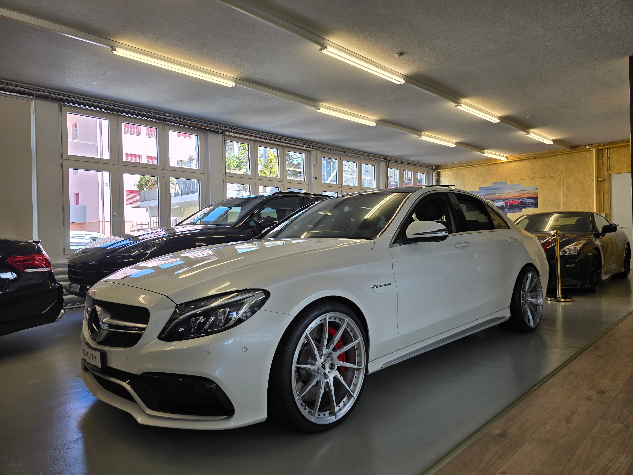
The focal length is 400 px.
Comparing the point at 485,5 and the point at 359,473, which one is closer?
the point at 359,473

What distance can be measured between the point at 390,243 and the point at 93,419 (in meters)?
1.92

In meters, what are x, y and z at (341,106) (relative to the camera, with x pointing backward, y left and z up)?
(-8.52, -0.53, 2.81)

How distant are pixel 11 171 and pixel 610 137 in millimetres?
15323

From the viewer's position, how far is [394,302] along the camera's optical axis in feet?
7.40

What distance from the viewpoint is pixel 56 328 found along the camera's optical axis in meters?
4.44

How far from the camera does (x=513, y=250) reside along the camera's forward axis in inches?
134

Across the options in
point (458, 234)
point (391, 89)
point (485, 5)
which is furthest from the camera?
point (391, 89)

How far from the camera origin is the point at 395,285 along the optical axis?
7.44 ft

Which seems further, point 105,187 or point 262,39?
point 105,187

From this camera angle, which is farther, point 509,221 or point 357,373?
point 509,221

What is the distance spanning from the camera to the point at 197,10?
15.1ft

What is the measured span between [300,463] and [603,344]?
2.91 m

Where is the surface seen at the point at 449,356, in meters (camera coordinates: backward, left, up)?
(-3.10, -1.04, -0.93)

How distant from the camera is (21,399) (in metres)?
2.47

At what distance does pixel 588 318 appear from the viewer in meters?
4.26

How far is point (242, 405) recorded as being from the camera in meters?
1.66

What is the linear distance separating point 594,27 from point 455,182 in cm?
1203

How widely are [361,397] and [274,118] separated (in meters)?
7.93

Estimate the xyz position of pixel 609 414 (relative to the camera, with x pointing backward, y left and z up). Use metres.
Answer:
(-2.08, -1.53, -0.93)

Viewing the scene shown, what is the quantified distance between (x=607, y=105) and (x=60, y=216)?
1154 cm

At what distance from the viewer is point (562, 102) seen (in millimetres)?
8547

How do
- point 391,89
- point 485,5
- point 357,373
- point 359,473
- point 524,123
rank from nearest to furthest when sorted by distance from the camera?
point 359,473
point 357,373
point 485,5
point 391,89
point 524,123
